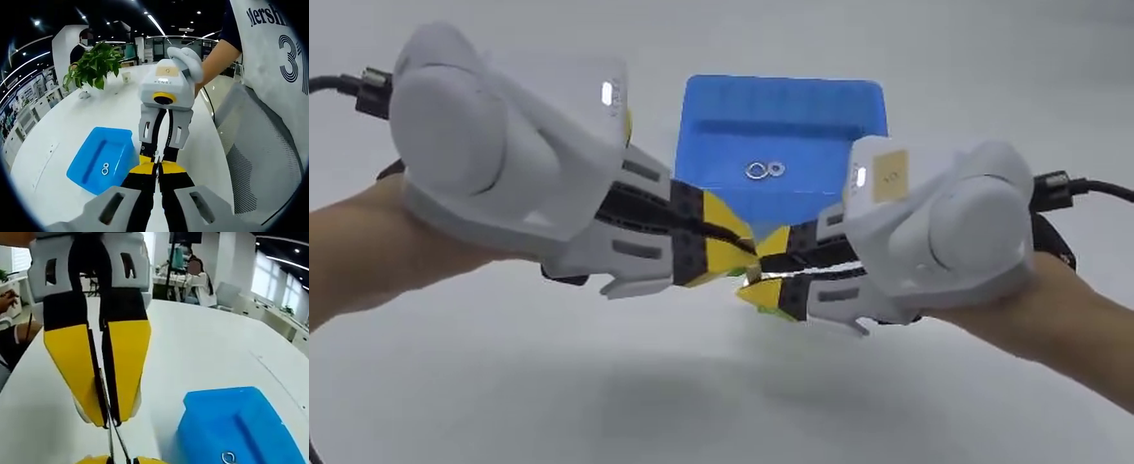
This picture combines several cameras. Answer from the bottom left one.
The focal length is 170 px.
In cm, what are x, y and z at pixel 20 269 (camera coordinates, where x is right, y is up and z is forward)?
(-320.1, 223.4, 303.6)

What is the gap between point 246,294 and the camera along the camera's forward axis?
13.133 ft

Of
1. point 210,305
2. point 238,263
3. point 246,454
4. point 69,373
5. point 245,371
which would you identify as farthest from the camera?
point 238,263

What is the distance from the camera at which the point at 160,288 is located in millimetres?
2265

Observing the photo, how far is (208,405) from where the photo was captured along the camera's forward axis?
18.2cm

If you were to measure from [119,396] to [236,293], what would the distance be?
270.2 centimetres

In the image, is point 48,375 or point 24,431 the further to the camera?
point 48,375

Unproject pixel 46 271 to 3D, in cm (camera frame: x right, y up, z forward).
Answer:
(-6.0, 4.9, 8.0)

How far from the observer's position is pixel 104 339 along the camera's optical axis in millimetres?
83

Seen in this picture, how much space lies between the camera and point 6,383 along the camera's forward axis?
189mm

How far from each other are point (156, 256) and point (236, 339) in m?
4.086

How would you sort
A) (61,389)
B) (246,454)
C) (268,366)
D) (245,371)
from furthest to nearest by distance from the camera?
(268,366)
(245,371)
(61,389)
(246,454)

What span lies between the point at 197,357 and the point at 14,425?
1.126 ft

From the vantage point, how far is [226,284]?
224.3 centimetres

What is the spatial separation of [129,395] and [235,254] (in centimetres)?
453.2

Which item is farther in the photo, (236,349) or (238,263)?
(238,263)

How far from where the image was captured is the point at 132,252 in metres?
0.103

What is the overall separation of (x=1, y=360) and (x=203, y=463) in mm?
322

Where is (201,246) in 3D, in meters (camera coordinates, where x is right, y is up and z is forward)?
(1.377, 2.772, 3.970)

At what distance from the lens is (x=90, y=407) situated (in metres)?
0.066

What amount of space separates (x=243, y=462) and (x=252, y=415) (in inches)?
2.60

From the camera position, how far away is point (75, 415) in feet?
0.570

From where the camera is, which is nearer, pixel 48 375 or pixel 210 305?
pixel 48 375
